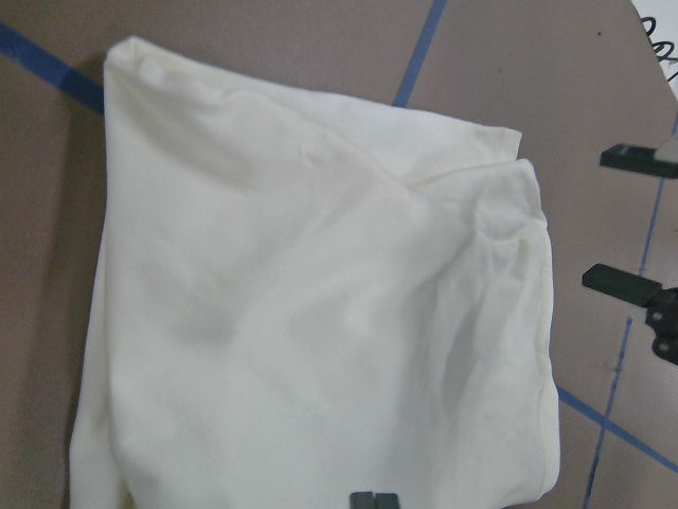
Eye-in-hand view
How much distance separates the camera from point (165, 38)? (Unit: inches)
Estimated at 7.6in.
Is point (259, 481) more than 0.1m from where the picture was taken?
Yes.
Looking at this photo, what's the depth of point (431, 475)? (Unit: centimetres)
30.3cm from the camera.
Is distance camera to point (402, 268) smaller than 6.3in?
No.
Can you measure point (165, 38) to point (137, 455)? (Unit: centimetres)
Roughly 16.2cm in a straight line.
